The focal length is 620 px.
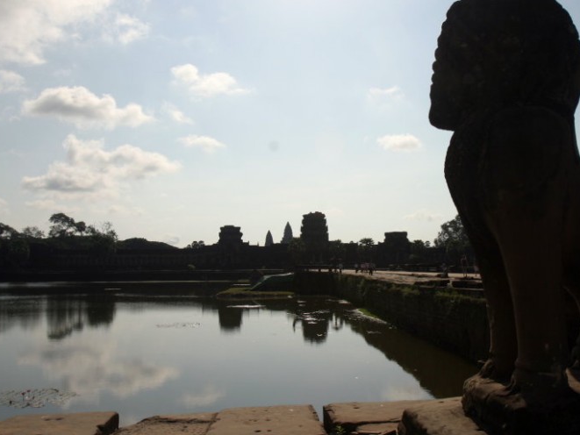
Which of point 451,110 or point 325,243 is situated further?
point 325,243

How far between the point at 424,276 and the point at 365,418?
768 inches

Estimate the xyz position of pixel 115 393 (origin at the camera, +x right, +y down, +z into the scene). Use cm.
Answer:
(-230, 233, 856)

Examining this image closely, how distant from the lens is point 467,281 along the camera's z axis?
12807 mm

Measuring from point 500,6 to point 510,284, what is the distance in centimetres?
120

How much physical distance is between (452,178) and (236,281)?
41.7 m

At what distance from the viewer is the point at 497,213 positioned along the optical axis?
2485 mm

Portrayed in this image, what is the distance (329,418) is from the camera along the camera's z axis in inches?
141

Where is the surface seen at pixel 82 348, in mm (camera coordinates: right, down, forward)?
(-4217, 2685, 13272)

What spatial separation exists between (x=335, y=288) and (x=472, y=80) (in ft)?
92.6

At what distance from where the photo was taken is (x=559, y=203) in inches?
97.3

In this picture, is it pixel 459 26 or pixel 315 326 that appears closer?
pixel 459 26

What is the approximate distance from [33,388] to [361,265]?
37.2 meters

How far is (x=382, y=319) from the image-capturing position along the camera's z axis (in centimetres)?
1841

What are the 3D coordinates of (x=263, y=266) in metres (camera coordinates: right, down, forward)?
(-2.17, 4.13, 53.45)

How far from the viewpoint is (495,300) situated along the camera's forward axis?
9.43ft

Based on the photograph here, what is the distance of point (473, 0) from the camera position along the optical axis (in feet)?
8.88

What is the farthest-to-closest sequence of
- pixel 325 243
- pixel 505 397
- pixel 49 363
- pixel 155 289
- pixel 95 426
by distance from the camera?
pixel 325 243, pixel 155 289, pixel 49 363, pixel 95 426, pixel 505 397

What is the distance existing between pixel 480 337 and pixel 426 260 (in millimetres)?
36594

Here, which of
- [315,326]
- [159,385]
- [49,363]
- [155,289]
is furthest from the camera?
[155,289]

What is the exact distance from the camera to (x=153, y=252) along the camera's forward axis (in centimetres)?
5838

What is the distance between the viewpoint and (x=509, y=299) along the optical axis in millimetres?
2847
